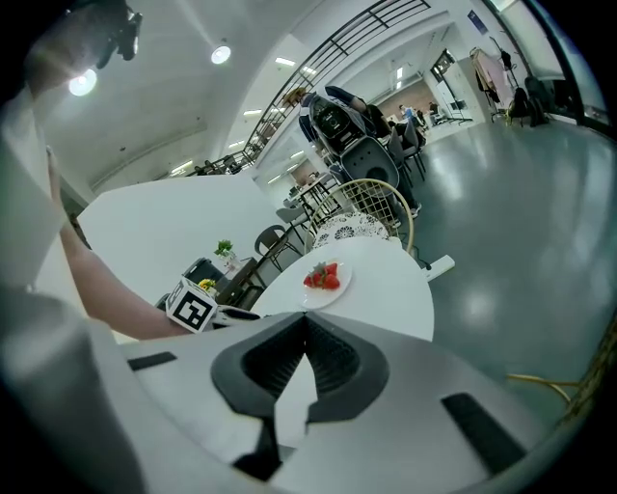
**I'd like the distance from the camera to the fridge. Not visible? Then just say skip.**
skip

**Is a plate visible? Answer yes or no.**
yes

